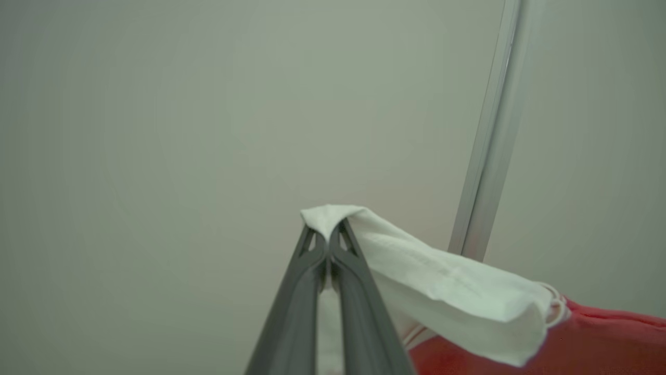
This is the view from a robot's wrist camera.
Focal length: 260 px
Q: Is distance camera to point (233, 170) smaller than 0.7 metres? True or false?
A: true
Q: Depth order question: does point (585, 270) come after point (370, 61) going away from the camera? True or false?
A: true
Q: How far is point (367, 141) away from point (585, 270)?
A: 0.532 metres
Q: Where along the depth axis is point (227, 48), counting from the camera?
A: 0.375 metres
Q: Find the real distance, not the image one, between point (179, 327) and point (336, 111).
A: 0.446 metres
Q: So how far away from us is point (336, 111) in this picture?
A: 0.408 metres
Q: Is the camera more than 0.56 metres away from point (367, 141)? True or false?
A: false
Q: From this vantage point, how far off is point (179, 327)?
A: 0.421 metres
